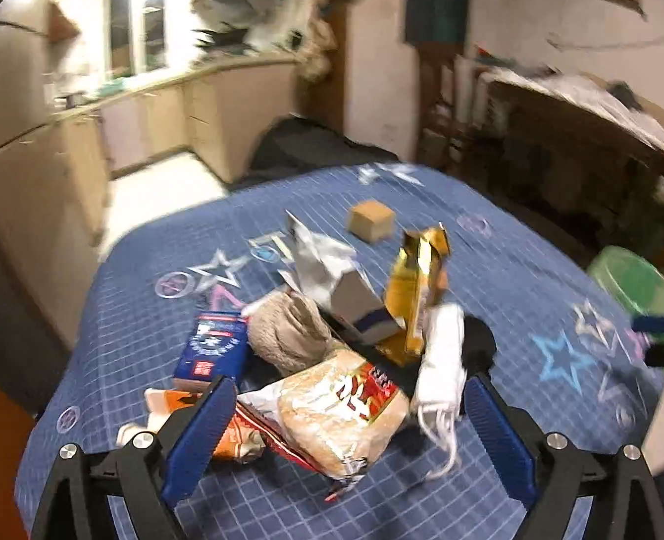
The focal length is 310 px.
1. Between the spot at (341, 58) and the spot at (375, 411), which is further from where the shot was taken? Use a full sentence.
Of the spot at (375, 411) and the spot at (341, 58), the more remote from the camera is the spot at (341, 58).
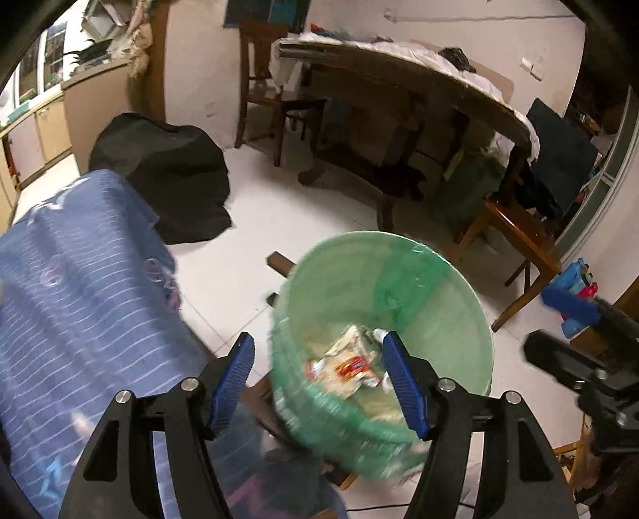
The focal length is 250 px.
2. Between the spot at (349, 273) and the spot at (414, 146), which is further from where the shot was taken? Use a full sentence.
Of the spot at (414, 146) and the spot at (349, 273), the more remote from the camera is the spot at (414, 146).
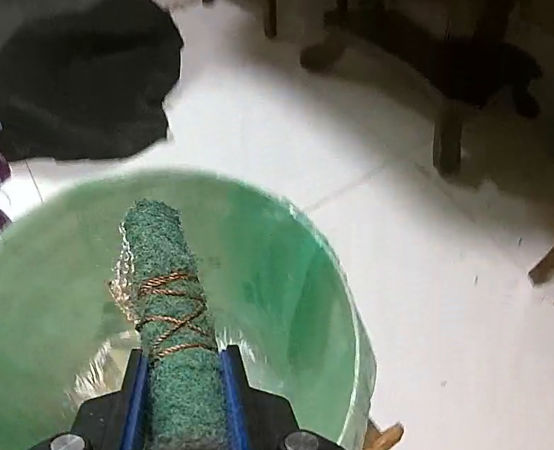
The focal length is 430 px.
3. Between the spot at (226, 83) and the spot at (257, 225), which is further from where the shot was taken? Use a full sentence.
Of the spot at (257, 225) and the spot at (226, 83), the more remote from the camera is the spot at (226, 83).
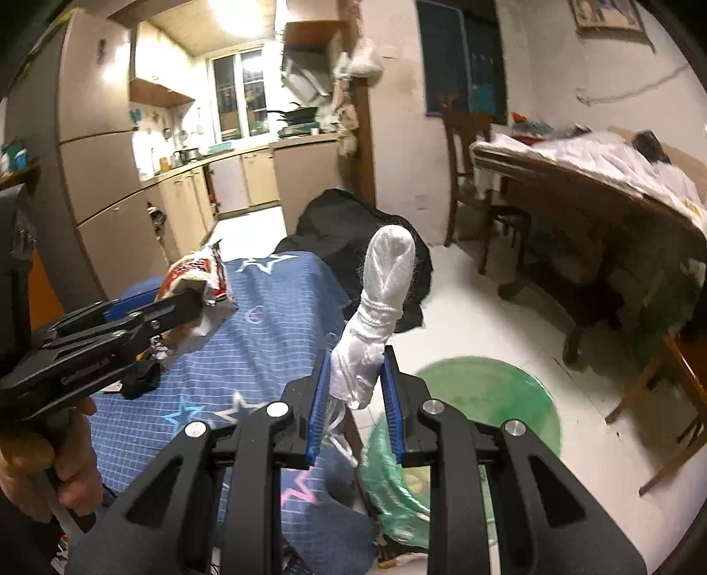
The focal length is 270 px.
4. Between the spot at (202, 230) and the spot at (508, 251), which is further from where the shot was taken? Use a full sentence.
Of the spot at (508, 251) and the spot at (202, 230), the more remote from the camera is the spot at (202, 230).
